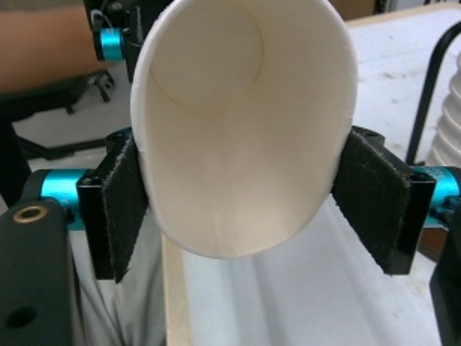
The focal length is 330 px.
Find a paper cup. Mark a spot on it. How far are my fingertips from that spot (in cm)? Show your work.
Where the fingertips would meet: pixel (241, 184), depth ≈ 11.2 cm
Paper cup: pixel (244, 86), depth ≈ 15.8 cm
Forward = object depth - fingertip depth = 15.8 - 11.2 = 4.6 cm
Right of the fingertips ≈ 0.5 cm
Down from the fingertips ≈ -4.5 cm
Straight-line distance = √(forward² + right² + down²) = √(4.6² + 0.5² + (-4.5)²) = 6.5 cm
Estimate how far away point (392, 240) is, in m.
0.076
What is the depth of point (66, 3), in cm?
225.8
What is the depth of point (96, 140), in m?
1.528
